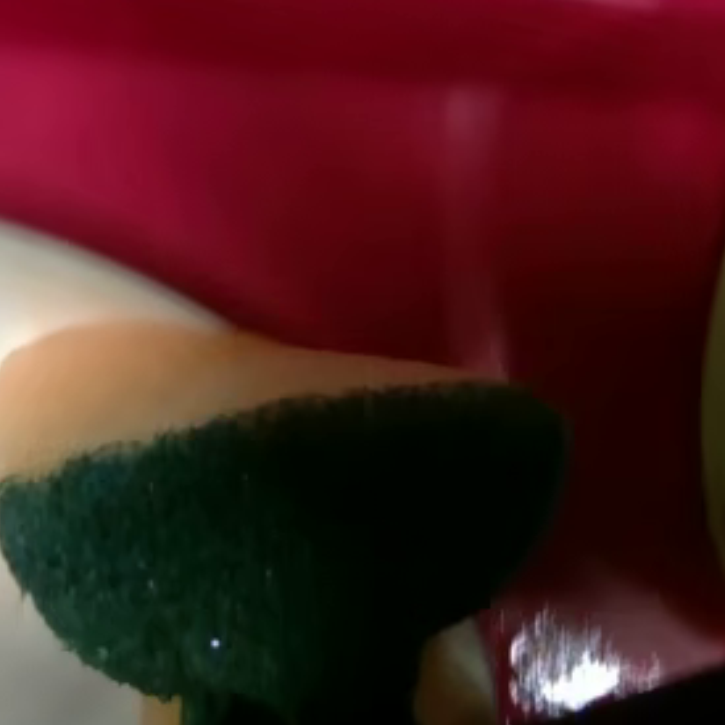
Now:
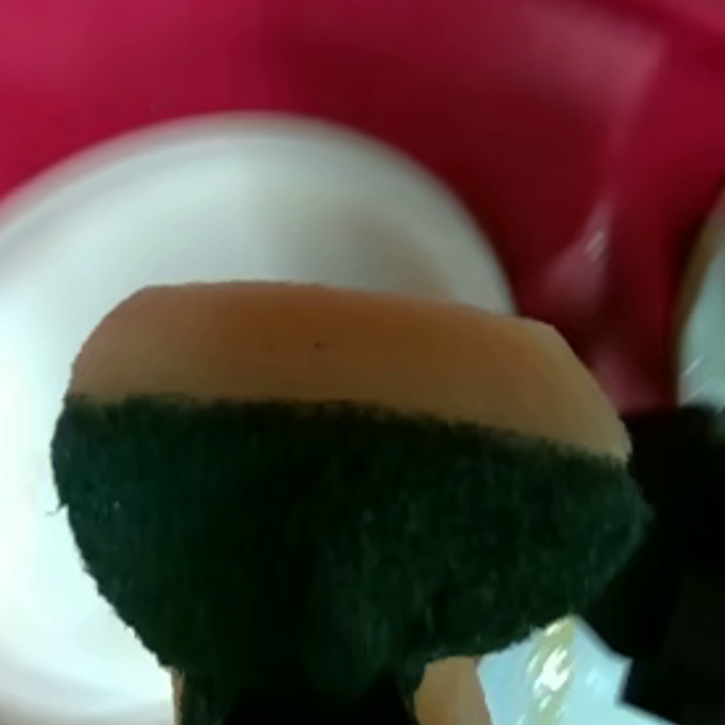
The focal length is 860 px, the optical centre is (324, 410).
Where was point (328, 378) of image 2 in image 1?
moved
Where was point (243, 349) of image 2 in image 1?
moved
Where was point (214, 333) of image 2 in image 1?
moved
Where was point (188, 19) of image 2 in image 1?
out of view
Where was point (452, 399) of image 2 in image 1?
moved
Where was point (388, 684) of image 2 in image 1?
on the gripper
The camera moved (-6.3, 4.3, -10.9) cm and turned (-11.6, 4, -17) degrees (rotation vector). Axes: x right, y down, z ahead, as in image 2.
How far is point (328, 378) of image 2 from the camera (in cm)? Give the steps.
Match in image 1: it moved, so can't triangulate
Depth ≈ 8.0 cm
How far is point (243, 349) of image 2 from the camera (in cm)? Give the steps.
Match in image 1: it moved, so can't triangulate
Depth ≈ 8.2 cm
